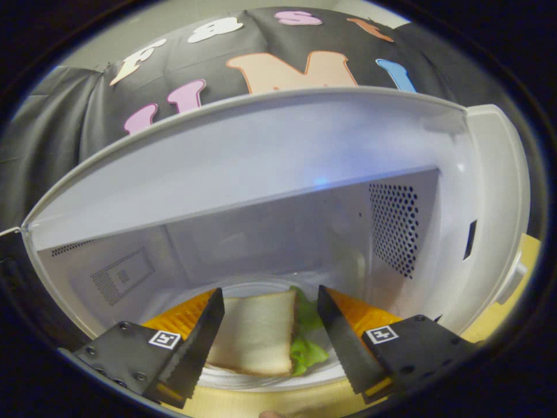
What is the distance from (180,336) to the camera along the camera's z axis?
6.1 centimetres

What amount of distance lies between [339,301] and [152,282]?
0.267 metres

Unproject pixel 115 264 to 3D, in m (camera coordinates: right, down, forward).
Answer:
(-0.205, 0.079, 0.157)

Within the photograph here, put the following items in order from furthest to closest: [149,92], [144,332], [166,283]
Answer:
[149,92], [166,283], [144,332]

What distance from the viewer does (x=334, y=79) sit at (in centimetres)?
35.2

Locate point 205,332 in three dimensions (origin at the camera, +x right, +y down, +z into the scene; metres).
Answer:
(-0.043, 0.085, 0.082)

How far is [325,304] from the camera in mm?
123

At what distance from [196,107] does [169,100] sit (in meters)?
0.109

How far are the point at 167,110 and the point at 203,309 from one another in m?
0.526

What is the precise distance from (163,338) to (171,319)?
3.1 centimetres

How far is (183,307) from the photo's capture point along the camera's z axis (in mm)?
101

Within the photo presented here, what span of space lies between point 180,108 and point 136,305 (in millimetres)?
491

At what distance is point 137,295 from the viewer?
17.3cm

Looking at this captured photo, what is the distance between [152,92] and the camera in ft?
1.166

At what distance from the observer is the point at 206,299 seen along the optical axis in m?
0.122

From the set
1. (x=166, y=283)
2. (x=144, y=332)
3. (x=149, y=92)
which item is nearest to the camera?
(x=144, y=332)

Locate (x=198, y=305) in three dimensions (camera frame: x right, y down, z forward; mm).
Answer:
(-57, 79, 109)

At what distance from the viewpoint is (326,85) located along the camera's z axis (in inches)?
13.92

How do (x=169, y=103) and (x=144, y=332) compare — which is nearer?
(x=144, y=332)

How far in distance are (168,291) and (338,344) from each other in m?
0.281

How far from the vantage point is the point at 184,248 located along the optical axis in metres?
0.306

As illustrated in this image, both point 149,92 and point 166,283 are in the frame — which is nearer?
point 166,283
